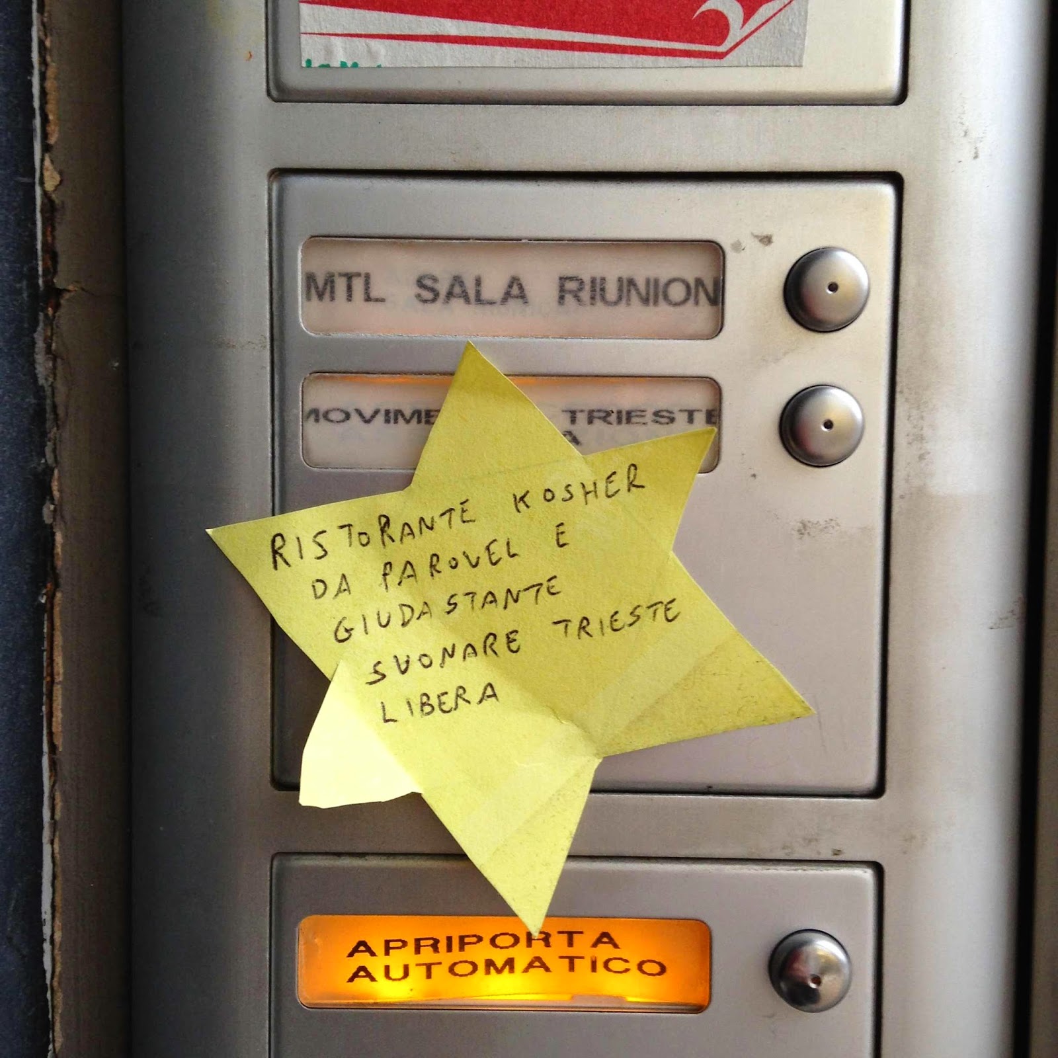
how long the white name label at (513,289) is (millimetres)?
Approximately 60 millimetres.

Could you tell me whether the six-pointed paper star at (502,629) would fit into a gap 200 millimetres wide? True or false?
True.

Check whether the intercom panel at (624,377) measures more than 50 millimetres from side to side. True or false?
True.

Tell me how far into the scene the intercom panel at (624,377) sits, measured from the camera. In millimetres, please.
Approximately 212 millimetres.

